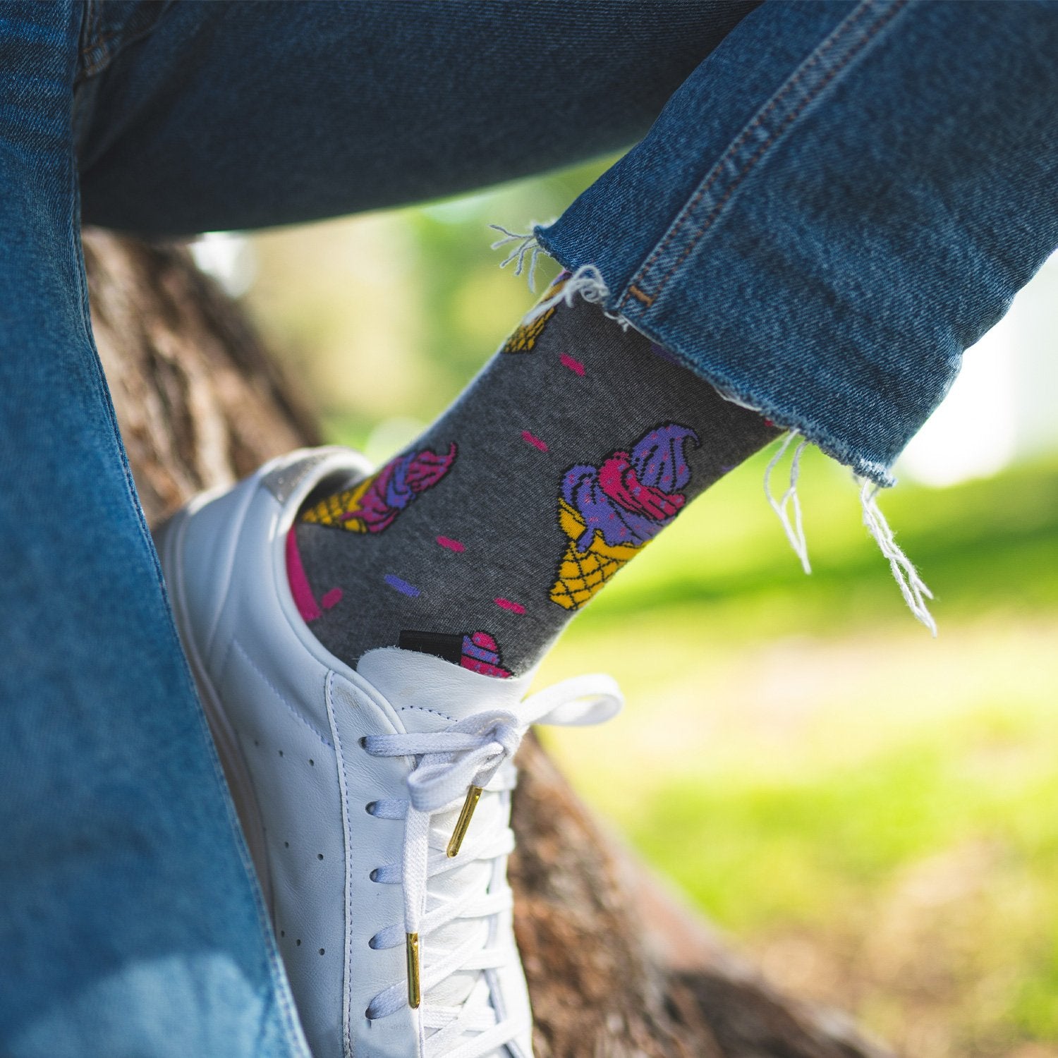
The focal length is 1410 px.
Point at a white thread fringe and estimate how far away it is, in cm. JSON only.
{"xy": [896, 556], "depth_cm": 47.6}
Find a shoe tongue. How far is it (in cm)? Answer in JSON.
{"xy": [437, 687], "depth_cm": 52.0}
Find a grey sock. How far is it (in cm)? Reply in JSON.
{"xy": [520, 496], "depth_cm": 49.9}
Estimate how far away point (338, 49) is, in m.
0.518
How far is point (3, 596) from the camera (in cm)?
41.8
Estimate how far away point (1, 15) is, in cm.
45.7
